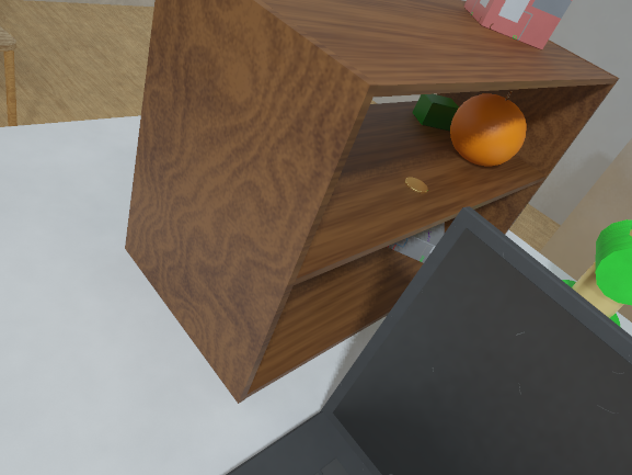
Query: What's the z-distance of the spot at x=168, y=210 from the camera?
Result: 38.3 cm
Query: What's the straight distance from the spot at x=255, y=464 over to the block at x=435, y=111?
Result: 42.5 cm
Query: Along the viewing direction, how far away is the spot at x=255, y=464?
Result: 33.5 cm
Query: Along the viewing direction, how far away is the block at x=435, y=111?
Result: 56.5 cm
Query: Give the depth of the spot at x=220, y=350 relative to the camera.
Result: 37.7 cm
